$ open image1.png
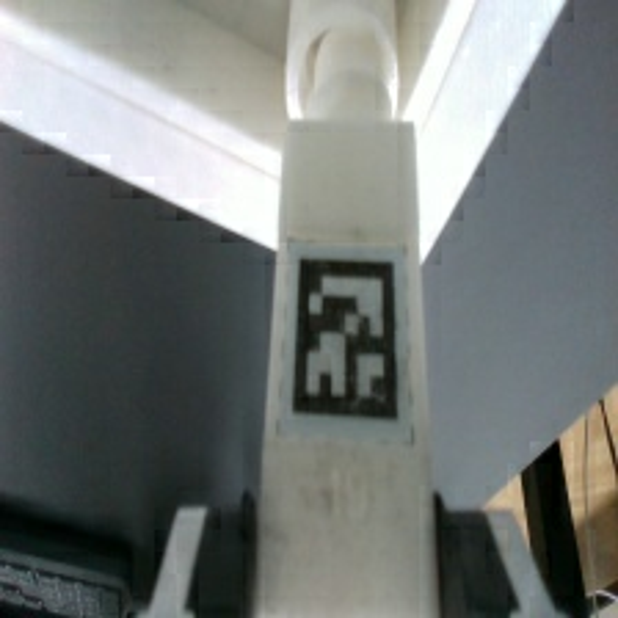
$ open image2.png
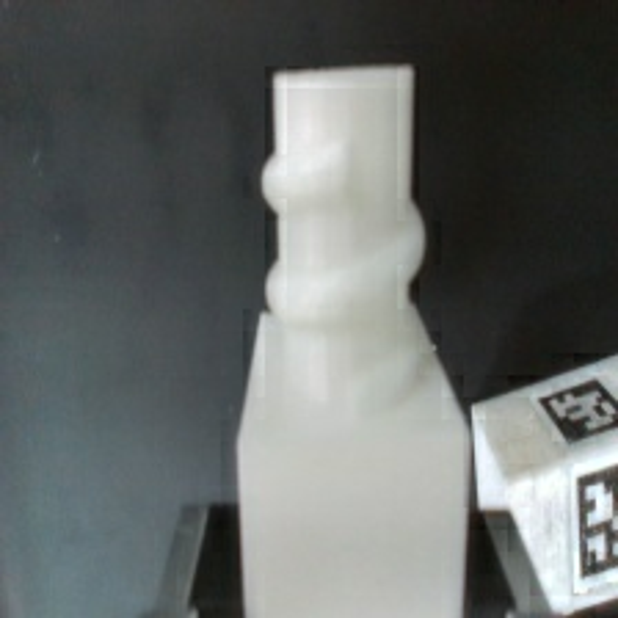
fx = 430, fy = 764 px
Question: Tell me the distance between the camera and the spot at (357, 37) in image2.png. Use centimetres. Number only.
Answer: 13.8

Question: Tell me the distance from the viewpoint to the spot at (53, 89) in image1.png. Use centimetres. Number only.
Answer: 13.5

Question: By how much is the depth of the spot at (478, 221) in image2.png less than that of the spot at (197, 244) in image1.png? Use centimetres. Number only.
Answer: 6.1

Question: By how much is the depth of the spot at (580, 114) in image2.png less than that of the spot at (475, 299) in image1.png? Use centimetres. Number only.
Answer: 7.9

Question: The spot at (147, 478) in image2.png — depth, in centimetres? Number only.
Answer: 16.2

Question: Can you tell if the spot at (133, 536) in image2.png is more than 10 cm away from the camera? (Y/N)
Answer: Y.

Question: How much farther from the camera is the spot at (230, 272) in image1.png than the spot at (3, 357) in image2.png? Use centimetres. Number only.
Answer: 6.2

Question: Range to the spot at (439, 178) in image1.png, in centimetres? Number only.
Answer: 14.4

